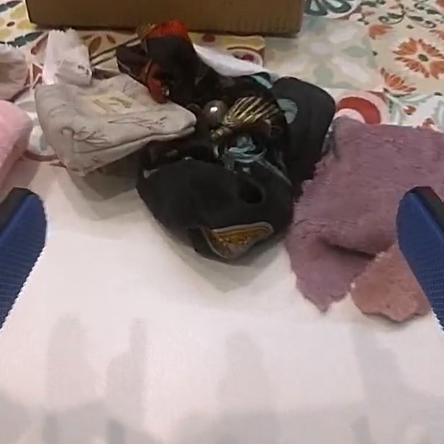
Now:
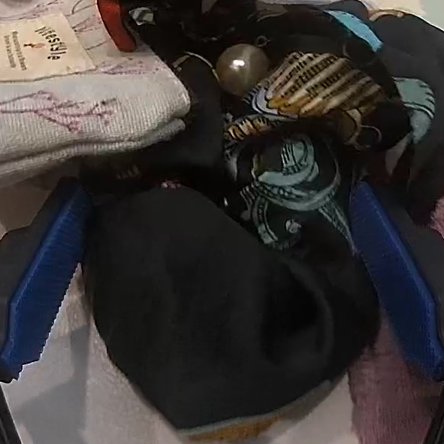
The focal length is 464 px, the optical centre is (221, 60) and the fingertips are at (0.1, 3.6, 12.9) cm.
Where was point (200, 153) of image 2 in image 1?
[201, 142]
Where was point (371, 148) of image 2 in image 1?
[278, 137]
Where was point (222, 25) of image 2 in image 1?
[204, 92]
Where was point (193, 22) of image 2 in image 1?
[190, 91]
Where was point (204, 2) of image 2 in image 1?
[196, 79]
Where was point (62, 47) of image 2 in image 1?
[128, 103]
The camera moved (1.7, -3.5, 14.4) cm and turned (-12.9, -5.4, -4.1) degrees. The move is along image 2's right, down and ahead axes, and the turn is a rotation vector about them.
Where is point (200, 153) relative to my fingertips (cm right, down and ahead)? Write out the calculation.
Same point in image 1: (201, 142)
Lens distortion: small
Without the rotation = (201, 142) rotated by (12.9, 5.4, 4.1) degrees = (243, 37)
Shift in y = 37 - 153 = -116 px
Pixels from centre = 37 - 60 = -23 px
Depth = (focal length · move down - pixels from centre · move ahead) / shift = (464 · (-3.5) - (-23) · 14.4) / (-116) = (-1624 - (-331.2)) / (-116) = -1292.8 / (-116) = 11.1 cm
Right of the camera = (x - centre x) · depth / focal length = (200 - 221) · 11.1 / 464 = -0.5 cm
Down from the camera = (y - centre y) · depth / focal length = (153 - 60) · 11.1 / 464 = 2.2 cm
From the fingertips = (right, down, depth) - fingertips = (-0.5, 2.2, 11.1) - (0.1, 3.6, 12.9) = (-0.6, -1.4, -1.8) cm
Between the fingers? maybe
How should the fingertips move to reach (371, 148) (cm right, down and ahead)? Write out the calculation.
Same point in image 1: (278, 137)
Lens distortion: small
Without the rotation = (278, 137) rotated by (12.9, 5.4, 4.1) degrees = (320, 38)
Shift in y = 38 - 148 = -110 px
Pixels from centre = 38 - 60 = -22 px
Depth = (focal length · move down - pixels from centre · move ahead) / shift = (464 · (-3.5) - (-22) · 14.4) / (-110) = (-1624 - (-316.8)) / (-110) = -1307.2 / (-110) = 11.9 cm
Right of the camera ≈ 4.0 cm
Down from the camera ≈ 2.4 cm
From the fingertips = (right, down, depth) - fingertips = (4.0, 2.4, 11.9) - (0.1, 3.6, 12.9) = (3.9, -1.2, -1.0) cm
Between the fingers? maybe
